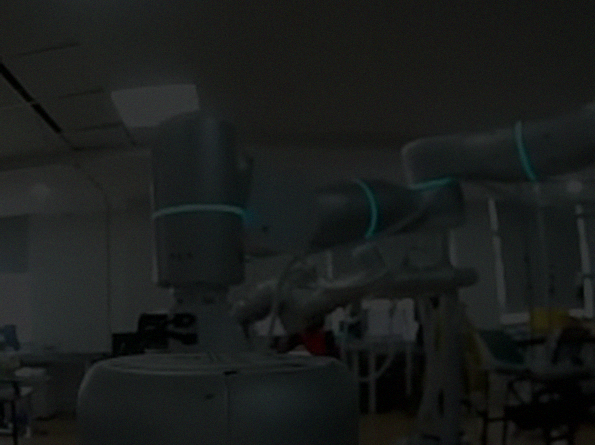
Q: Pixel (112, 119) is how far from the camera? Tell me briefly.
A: Estimated at 3.45 meters.
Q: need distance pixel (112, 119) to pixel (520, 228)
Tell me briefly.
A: approx 4.04 meters
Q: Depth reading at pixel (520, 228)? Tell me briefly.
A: About 4.62 meters from the camera.
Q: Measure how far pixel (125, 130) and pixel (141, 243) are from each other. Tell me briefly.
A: ~1.51 meters
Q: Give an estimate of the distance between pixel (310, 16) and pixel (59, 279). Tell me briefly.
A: Roughly 3.76 meters.
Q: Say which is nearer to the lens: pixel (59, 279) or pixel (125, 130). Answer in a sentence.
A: The nearer one is pixel (125, 130).
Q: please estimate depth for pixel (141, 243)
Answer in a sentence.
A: The depth is 4.79 meters.
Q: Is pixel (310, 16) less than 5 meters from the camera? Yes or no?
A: yes
